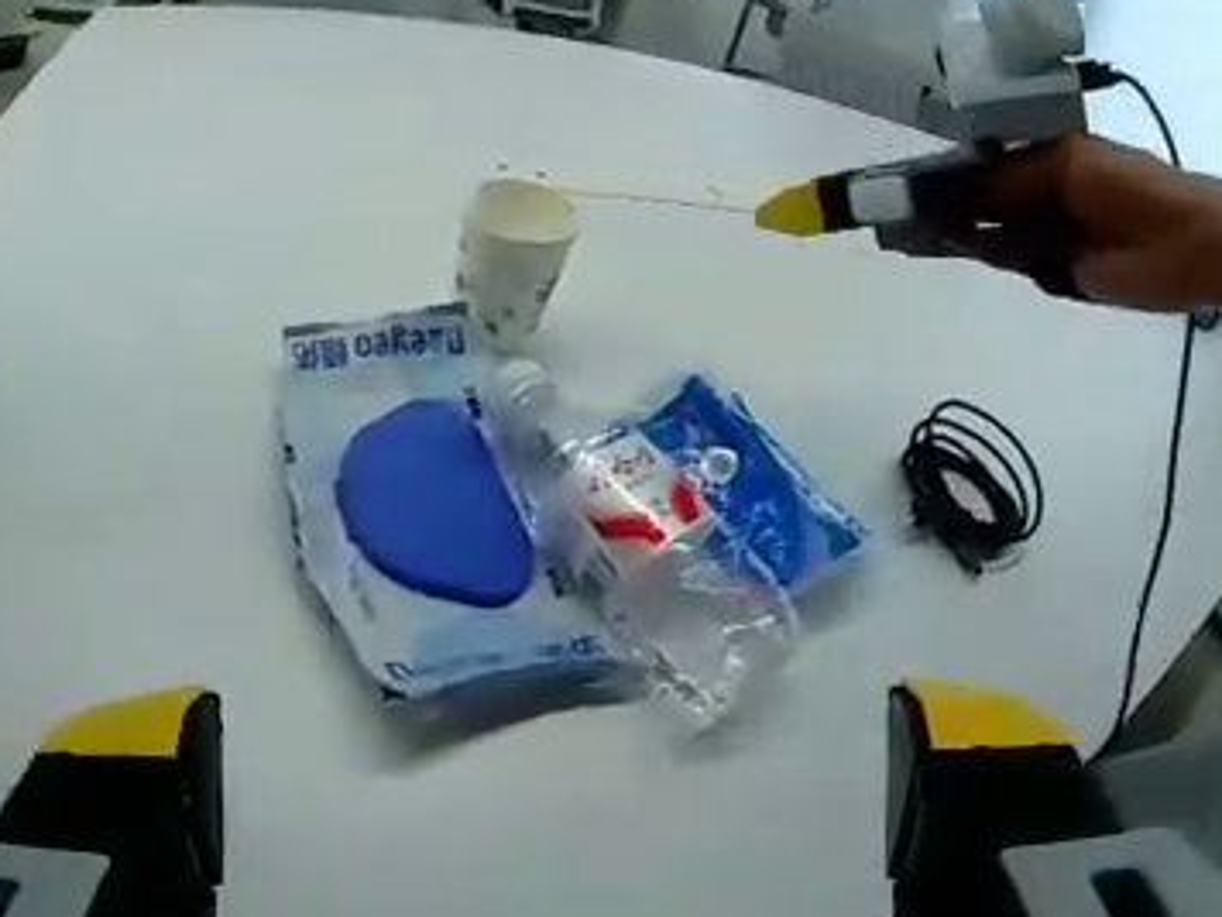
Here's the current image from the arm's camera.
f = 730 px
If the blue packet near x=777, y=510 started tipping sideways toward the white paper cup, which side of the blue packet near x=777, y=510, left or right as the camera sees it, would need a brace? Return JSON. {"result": "left"}
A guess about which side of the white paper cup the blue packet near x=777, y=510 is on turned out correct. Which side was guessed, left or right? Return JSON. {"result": "right"}
